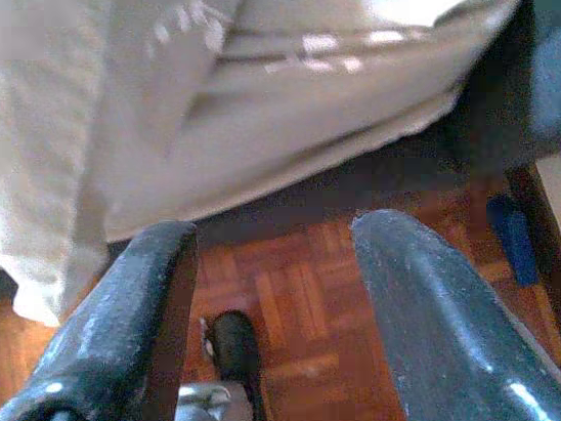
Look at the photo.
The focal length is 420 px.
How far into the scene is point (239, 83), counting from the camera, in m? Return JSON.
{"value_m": 0.22}
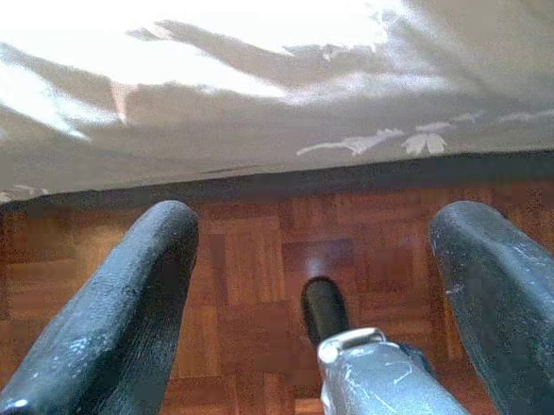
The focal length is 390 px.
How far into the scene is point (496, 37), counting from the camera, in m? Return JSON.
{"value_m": 0.22}
